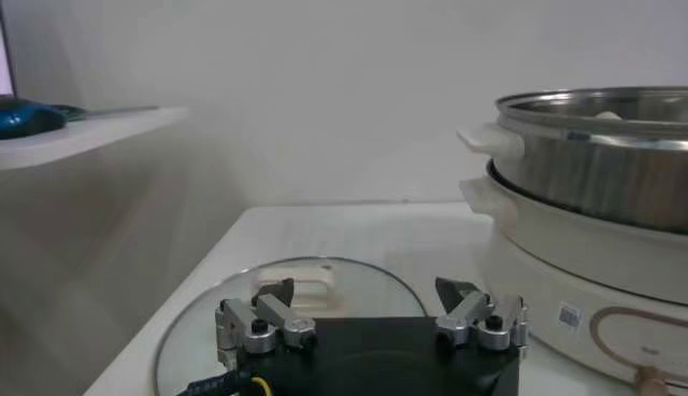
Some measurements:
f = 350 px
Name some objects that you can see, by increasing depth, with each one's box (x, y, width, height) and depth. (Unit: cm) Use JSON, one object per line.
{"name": "stainless steel steamer pot", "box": [459, 87, 229, 147], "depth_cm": 24.1}
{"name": "white electric cooker", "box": [461, 167, 227, 228], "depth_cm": 27.3}
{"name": "white shelf", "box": [0, 108, 188, 62], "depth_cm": 35.2}
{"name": "blue computer mouse", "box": [0, 97, 68, 43], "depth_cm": 35.3}
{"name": "glass pot lid", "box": [155, 257, 272, 139], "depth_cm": 36.3}

